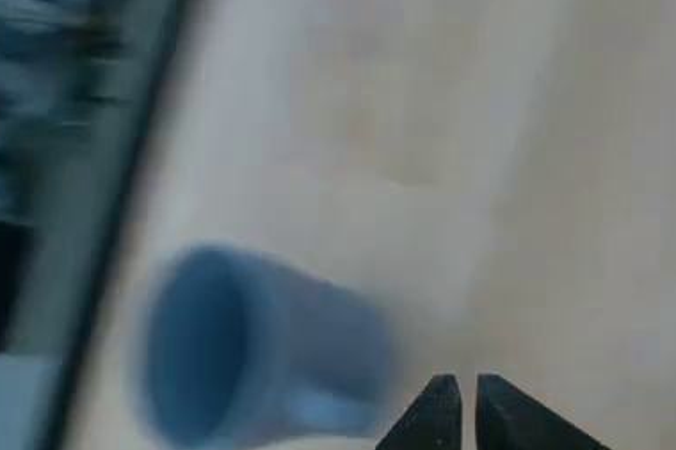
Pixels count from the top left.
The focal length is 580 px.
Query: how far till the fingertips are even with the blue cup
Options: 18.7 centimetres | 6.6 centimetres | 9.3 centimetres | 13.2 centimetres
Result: 9.3 centimetres
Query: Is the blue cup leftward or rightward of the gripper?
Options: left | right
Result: left
